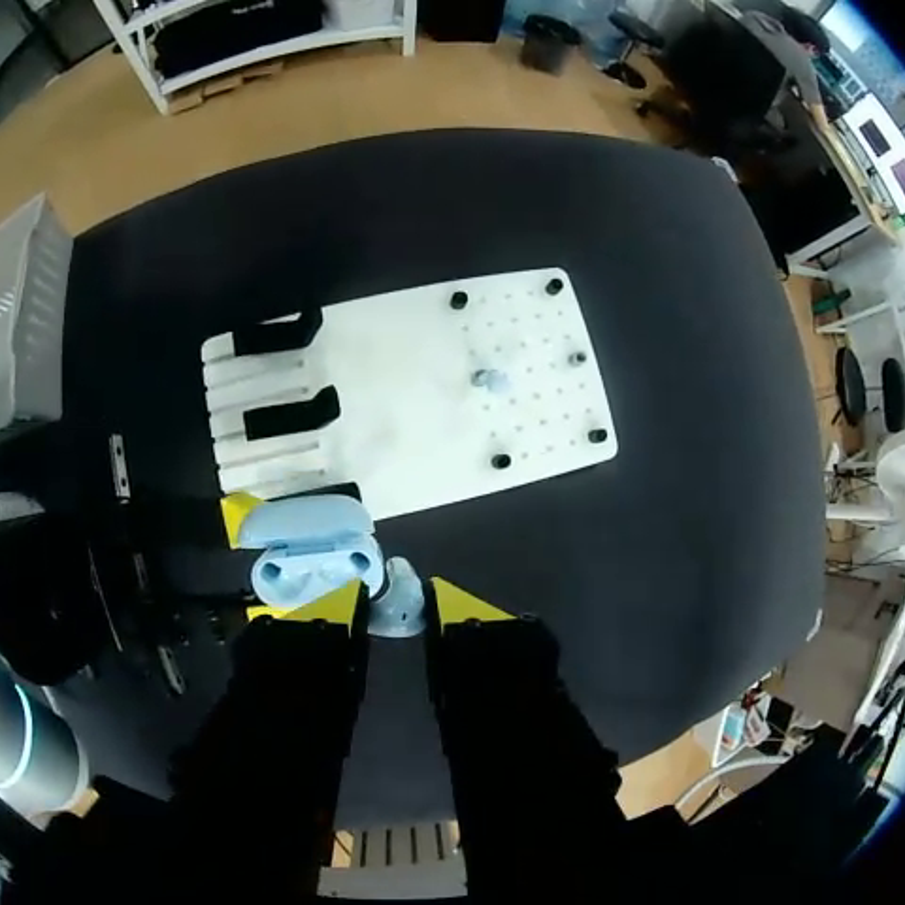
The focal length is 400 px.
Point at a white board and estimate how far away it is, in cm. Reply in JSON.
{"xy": [419, 434], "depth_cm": 27.7}
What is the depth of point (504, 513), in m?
0.280
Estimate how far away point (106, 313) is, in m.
0.276
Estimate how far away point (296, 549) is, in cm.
13.5
